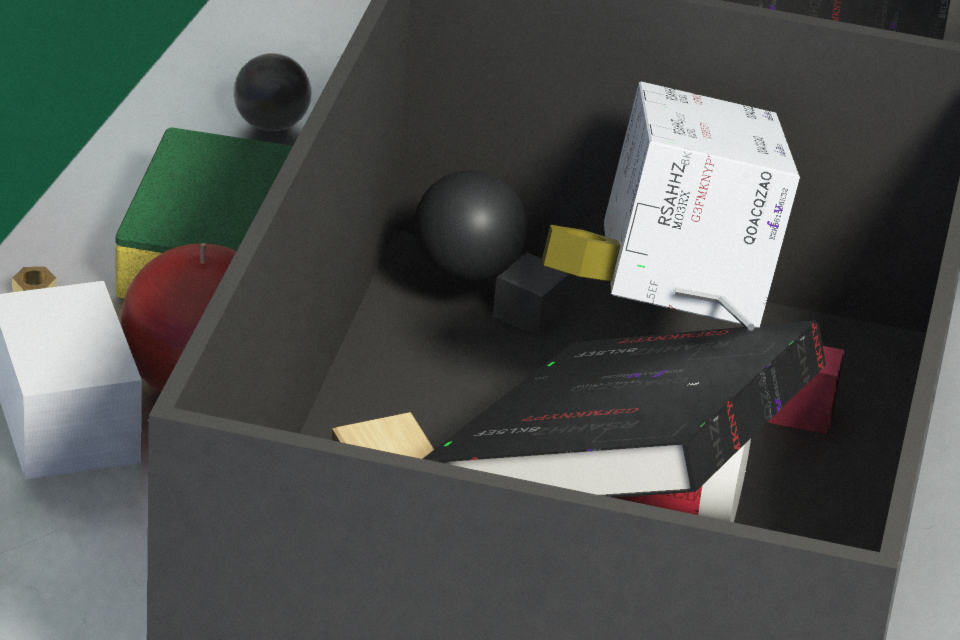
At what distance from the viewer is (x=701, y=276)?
143.9 cm

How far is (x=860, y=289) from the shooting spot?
5.327 ft

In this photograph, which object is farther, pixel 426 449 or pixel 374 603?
pixel 426 449

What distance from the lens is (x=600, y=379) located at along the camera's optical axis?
1411mm

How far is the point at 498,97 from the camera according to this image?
160.9 cm

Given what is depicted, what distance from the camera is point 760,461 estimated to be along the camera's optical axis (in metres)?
1.535

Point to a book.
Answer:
[640, 409]

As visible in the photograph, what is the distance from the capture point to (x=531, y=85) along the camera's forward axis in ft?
5.249

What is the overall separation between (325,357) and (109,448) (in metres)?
0.122

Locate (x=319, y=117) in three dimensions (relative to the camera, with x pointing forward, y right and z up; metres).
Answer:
(1.446, -0.073, 0.092)

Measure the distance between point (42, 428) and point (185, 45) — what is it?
395mm

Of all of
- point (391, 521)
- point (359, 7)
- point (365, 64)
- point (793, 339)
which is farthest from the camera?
point (359, 7)

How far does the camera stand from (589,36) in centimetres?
157.6

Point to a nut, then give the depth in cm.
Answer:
[581,253], 144.3 cm

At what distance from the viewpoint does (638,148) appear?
147.1cm

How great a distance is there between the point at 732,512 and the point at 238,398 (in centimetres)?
24.6

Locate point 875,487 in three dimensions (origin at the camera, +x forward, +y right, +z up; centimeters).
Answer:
(152.4, 19.0, -8.0)

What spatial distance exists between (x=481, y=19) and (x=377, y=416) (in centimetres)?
20.7

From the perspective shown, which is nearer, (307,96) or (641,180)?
(641,180)
